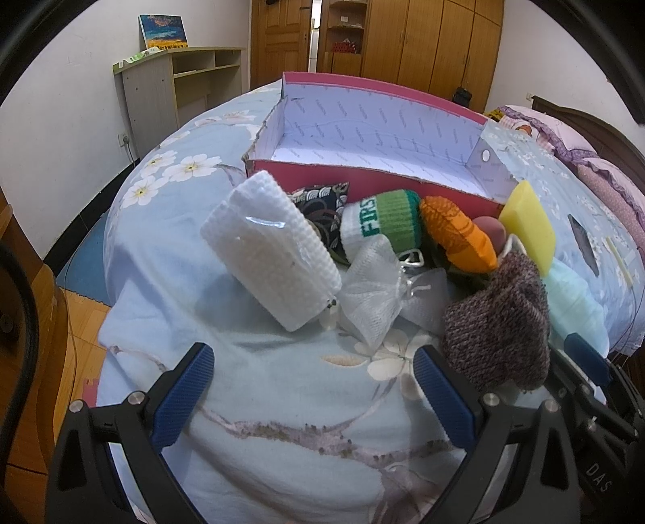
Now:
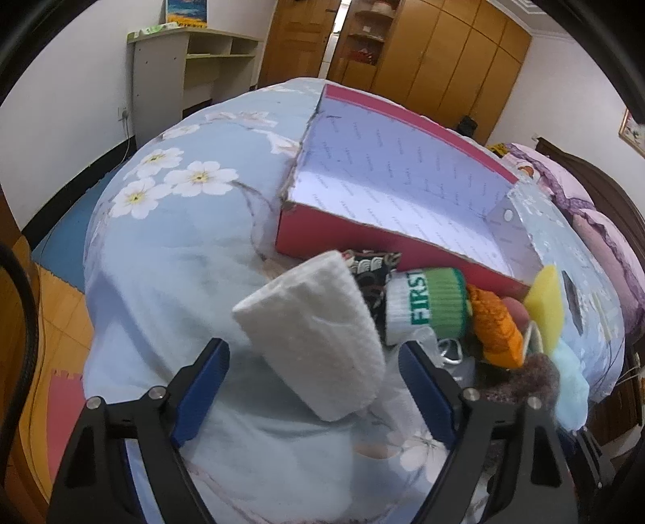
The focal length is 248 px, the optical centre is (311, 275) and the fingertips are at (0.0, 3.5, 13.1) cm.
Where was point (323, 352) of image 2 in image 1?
[264, 250]
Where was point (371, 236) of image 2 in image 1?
[323, 174]
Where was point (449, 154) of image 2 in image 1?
[411, 109]
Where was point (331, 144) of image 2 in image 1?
[302, 123]
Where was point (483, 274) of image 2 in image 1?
[443, 194]
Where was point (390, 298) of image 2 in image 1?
[344, 220]
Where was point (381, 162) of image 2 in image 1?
[350, 130]
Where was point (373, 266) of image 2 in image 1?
[321, 193]
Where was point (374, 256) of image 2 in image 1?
[323, 187]
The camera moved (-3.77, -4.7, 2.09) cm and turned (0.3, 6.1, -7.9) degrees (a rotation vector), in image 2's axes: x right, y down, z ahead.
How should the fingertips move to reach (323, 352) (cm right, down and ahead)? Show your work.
Match in image 1: (264, 250)
Lens distortion: small
With the camera's turn undone = (264, 250) rotated by (-0.3, -6.1, 7.9) degrees = (240, 242)
Shift in y = 242 − 352 = -110 px
Pixels from centre = 242 − 275 = -33 px
Depth = (focal length × move down − pixels from centre × move ahead) ÷ shift = (248 × (-4.7) − (-33) × 2.09) ÷ (-110) = (-1165.6 − (-68.97)) ÷ (-110) = -1096.63 ÷ (-110) = 10.0 cm
Right of the camera = (x − centre x) × depth ÷ focal length = (323 − 311) × 10.0 ÷ 248 = 0.5 cm
Down from the camera = (y − centre y) × depth ÷ focal length = (352 − 275) × 10.0 ÷ 248 = 3.1 cm
Offset = (right, down, depth) − fingertips = (0.5, 3.1, 10.0) − (0.0, 3.5, 13.1) = (0.5, -0.4, -3.1) cm
If I closed now, would that point be between the fingertips? maybe
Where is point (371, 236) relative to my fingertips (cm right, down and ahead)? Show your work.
Match in image 1: (323, 174)
Lens distortion: small
With the camera's turn undone = (323, 174) rotated by (-0.3, -6.1, 7.9) degrees = (310, 177)
Shift in x = 310 − 371 = -61 px
Pixels from centre = 310 − 311 = -1 px
Depth = (focal length × move right − pixels from centre × move ahead) ÷ shift = (248 × (-3.77) − (-1) × 2.09) ÷ (-61) = (-934.96 − (-2.09)) ÷ (-61) = -932.87 ÷ (-61) = 15.3 cm
Right of the camera = (x − centre x) × depth ÷ focal length = (371 − 311) × 15.3 ÷ 248 = 3.7 cm
Down from the camera = (y − centre y) × depth ÷ focal length = (236 − 275) × 15.3 ÷ 248 = -2.4 cm
Offset = (right, down, depth) − fingertips = (3.7, -2.4, 15.3) − (0.0, 3.5, 13.1) = (3.7, -5.9, 2.2) cm
If I closed now, would that point be between the fingertips? no
